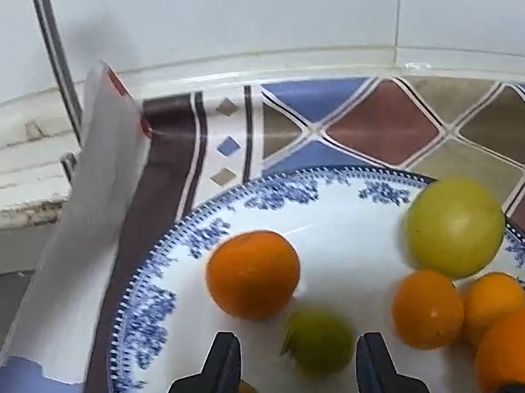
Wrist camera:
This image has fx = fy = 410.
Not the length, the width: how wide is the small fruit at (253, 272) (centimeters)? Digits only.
4.1
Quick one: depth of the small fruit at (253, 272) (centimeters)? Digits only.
17.0
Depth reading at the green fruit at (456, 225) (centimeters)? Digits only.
17.6
